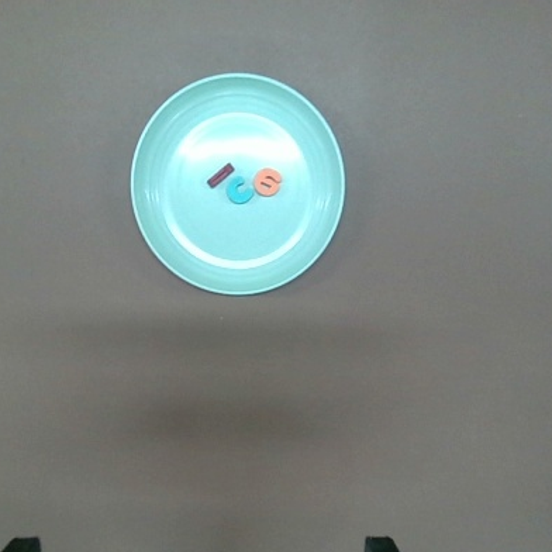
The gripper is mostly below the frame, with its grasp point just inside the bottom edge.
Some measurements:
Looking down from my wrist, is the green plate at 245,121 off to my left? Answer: No
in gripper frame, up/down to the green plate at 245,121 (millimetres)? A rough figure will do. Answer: Up 236 millimeters
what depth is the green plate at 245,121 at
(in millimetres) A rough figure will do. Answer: About 503 millimeters
